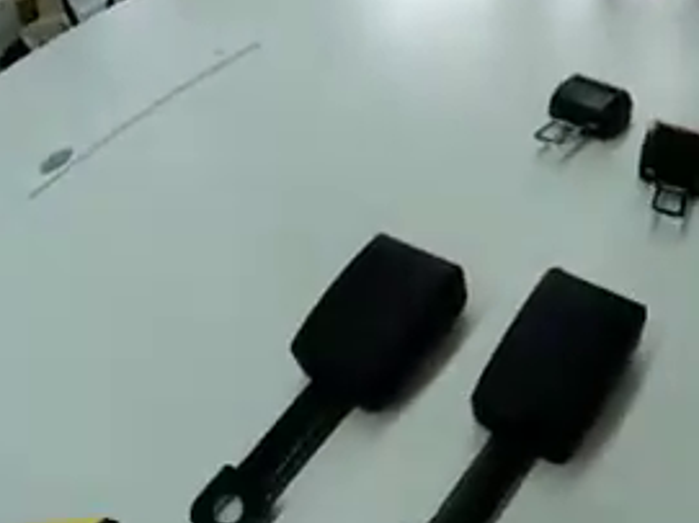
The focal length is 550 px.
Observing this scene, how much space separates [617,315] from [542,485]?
0.241 ft

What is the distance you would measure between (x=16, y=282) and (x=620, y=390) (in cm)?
35.1

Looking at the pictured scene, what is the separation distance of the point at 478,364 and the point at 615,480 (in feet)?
0.250

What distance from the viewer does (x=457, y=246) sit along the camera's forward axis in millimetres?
275

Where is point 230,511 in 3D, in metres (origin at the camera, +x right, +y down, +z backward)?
(-0.048, 0.096, -0.194)

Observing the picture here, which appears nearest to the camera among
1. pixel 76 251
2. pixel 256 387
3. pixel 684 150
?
pixel 256 387

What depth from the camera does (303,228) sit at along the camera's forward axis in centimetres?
30.3

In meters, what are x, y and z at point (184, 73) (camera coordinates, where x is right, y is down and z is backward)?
(-0.163, -0.180, -0.490)

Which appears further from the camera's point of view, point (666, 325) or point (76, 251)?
point (76, 251)

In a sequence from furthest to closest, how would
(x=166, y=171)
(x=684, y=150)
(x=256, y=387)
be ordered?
(x=166, y=171), (x=684, y=150), (x=256, y=387)

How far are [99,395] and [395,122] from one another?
0.830 ft

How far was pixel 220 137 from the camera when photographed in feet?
1.277

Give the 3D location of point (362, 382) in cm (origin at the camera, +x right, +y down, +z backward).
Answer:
(0.5, 4.9, -21.6)

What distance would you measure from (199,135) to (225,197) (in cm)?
9.1

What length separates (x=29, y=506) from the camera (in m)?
0.199

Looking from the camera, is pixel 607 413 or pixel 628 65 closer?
pixel 607 413

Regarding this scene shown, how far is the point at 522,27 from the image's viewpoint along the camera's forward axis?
45.7 cm

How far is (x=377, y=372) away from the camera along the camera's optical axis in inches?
8.52

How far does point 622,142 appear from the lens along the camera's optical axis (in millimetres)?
314

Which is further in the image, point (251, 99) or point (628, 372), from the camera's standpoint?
point (251, 99)

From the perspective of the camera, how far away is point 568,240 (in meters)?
0.265

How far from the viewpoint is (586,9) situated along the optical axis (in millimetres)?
478

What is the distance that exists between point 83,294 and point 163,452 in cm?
12.2
